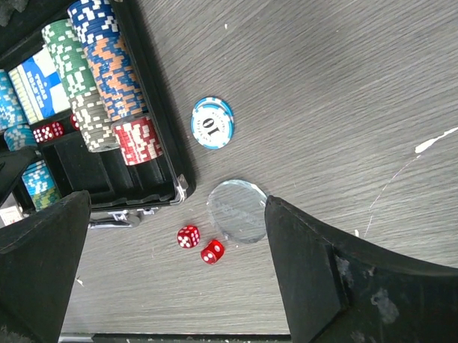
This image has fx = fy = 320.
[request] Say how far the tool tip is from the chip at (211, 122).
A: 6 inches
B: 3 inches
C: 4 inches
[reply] A
